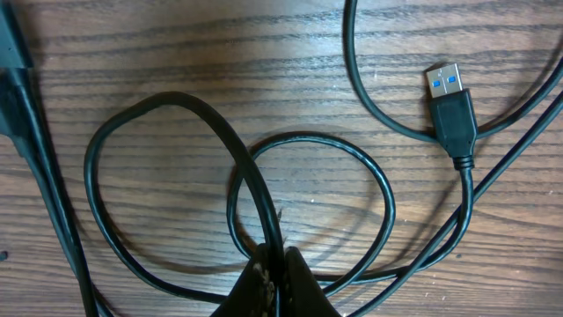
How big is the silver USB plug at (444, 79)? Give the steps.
Physical size ≈ 1.3 cm
Edge pixels: (429, 84), (459, 76)
Apparent size = √((459 - 429)² + (84 - 76)²) = 31 px
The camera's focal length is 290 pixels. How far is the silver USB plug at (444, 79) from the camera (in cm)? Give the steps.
Distance = focal length · physical size / apparent size = 290 · 1.3 / 31 = 12.2 cm
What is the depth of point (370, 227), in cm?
15.8
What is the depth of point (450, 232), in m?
0.163
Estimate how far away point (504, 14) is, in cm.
12.3
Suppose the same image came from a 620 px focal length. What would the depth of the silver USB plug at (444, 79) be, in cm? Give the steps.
Distance = focal length · physical size / apparent size = 620 · 1.3 / 31 = 26.0 cm
